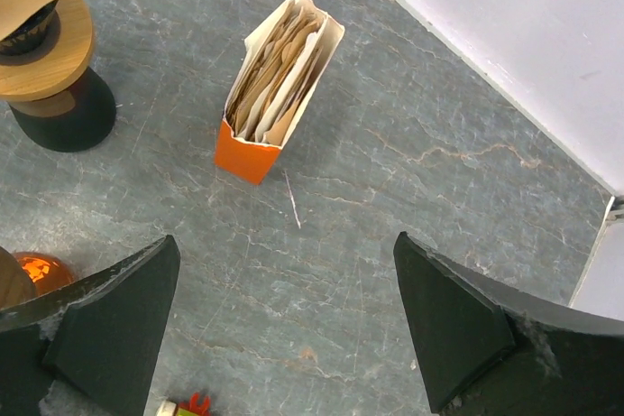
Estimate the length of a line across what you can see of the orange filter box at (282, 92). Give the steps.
Physical size ≈ 6.2 cm
Edges: (240, 70), (306, 105)
Size in pixels = √((306 − 240)² + (105 − 70)²) = 75 px
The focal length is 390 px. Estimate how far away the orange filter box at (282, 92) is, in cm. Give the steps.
Distance from the camera = focal length × physical size / size in pixels = 390 × 6.2 / 75 = 32.2 cm
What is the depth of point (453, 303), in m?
0.097
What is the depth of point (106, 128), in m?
0.393
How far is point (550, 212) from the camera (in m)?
0.524
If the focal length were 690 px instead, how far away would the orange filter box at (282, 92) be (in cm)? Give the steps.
Distance from the camera = focal length × physical size / size in pixels = 690 × 6.2 / 75 = 57.0 cm
